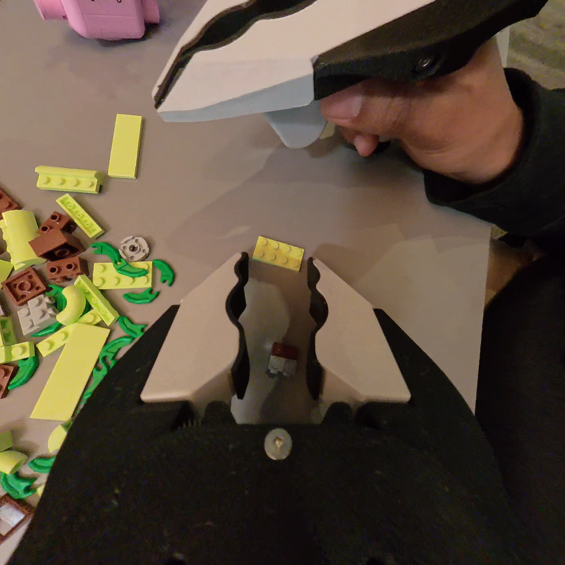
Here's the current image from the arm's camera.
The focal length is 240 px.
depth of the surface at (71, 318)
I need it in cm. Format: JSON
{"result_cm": 12.8}

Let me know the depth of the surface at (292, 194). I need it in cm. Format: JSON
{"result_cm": 17.3}

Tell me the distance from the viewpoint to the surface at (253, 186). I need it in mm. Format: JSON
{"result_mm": 170}

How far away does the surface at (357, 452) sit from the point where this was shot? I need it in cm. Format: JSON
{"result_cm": 4.9}

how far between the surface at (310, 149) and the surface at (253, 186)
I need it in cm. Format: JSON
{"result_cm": 5.6}

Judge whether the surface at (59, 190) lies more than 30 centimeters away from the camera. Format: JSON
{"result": false}

